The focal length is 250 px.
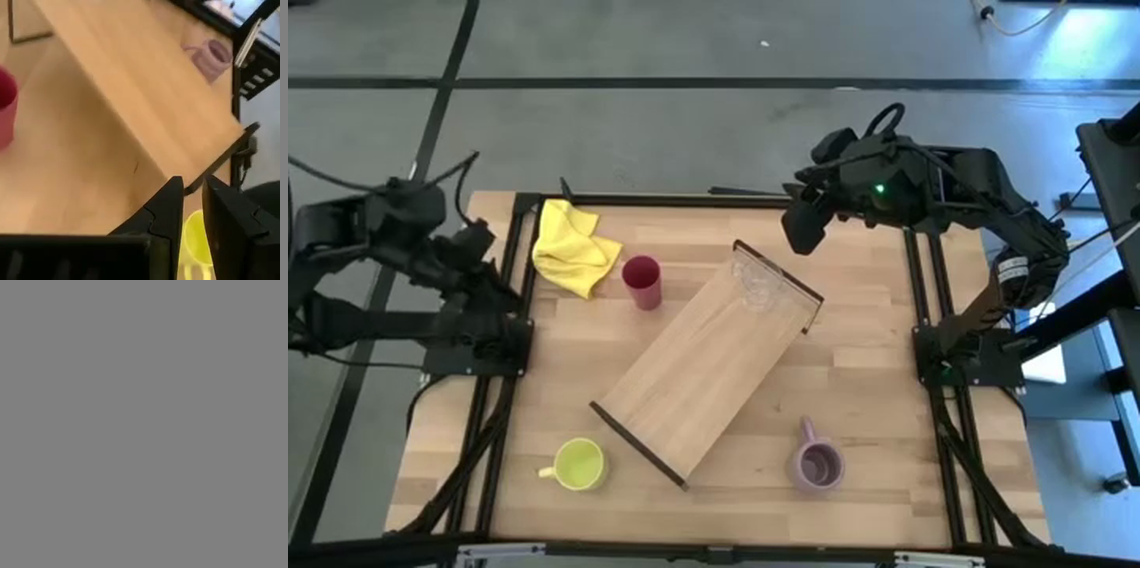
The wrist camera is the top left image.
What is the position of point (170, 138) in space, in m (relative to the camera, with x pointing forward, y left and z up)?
(0.374, -0.047, 0.002)

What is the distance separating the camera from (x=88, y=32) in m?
0.394

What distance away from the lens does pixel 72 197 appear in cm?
43.7

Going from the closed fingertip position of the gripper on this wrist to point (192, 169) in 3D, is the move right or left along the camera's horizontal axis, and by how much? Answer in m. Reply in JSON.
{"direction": "right", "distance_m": 0.055}

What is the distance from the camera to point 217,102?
44.6 cm

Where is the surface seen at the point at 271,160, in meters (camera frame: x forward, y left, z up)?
(1.956, -1.079, -0.170)

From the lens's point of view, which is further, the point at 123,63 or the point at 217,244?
the point at 123,63

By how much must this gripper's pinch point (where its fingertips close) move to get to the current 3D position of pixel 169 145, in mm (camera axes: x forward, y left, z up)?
(260, -20, 12)

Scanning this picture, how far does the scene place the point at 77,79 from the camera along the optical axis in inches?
20.83

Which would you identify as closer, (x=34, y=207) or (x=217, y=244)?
(x=217, y=244)

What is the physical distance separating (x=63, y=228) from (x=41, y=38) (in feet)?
1.226

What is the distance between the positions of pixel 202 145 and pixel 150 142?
0.091 metres

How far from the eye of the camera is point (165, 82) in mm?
415

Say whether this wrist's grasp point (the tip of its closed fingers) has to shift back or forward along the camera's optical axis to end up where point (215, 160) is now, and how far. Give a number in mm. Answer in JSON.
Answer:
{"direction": "forward", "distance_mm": 283}

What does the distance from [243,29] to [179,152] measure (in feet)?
1.961

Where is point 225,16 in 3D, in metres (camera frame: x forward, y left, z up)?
(0.769, -0.269, 0.393)

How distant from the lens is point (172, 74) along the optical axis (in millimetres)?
431

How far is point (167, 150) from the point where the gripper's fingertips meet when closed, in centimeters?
25.7

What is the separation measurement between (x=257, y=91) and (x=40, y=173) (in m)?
0.893

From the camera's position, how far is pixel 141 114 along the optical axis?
36.9cm

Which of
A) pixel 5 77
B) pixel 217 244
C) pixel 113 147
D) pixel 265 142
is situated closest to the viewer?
pixel 217 244

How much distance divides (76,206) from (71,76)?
25.8cm

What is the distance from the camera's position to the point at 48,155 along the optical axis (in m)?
0.449

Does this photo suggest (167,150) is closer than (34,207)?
Yes

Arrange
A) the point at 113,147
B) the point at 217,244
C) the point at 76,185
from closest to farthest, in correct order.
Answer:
the point at 217,244
the point at 76,185
the point at 113,147

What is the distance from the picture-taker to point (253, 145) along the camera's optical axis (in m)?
0.584

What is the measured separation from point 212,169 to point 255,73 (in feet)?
2.337
